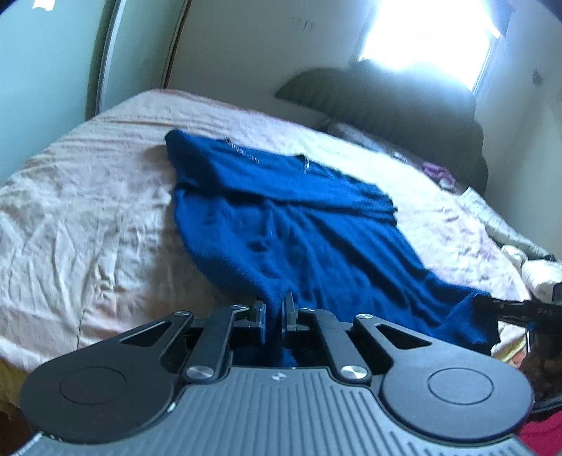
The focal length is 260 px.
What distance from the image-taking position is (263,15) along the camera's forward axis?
1180mm

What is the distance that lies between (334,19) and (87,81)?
4.737 feet

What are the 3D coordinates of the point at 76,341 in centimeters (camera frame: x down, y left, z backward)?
(8.0, 15.0, -14.0)

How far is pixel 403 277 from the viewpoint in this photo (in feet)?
1.098

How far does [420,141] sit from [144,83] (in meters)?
1.907

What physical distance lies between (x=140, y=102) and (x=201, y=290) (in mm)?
647

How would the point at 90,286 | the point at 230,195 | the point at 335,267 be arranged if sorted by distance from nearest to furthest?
the point at 90,286, the point at 335,267, the point at 230,195

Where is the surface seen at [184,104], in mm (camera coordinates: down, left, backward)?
(-393, 276, -680)

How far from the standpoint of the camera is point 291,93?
150.3 cm

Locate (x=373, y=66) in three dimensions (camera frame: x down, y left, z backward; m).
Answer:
(-1.112, -0.632, -1.371)

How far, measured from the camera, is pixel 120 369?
0.055 m

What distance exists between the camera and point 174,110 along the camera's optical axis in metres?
0.602

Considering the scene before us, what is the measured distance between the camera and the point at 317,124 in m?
1.635

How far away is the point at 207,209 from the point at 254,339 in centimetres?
23.6

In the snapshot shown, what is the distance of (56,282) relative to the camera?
162 millimetres

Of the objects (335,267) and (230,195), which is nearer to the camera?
(335,267)

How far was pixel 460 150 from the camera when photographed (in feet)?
5.610

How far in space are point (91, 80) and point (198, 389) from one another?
110.0 centimetres

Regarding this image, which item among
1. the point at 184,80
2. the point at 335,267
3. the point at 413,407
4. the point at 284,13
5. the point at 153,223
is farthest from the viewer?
the point at 184,80

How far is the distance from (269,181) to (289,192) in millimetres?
36

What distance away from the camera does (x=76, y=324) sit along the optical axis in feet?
0.488

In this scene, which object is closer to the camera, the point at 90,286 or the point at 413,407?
the point at 413,407
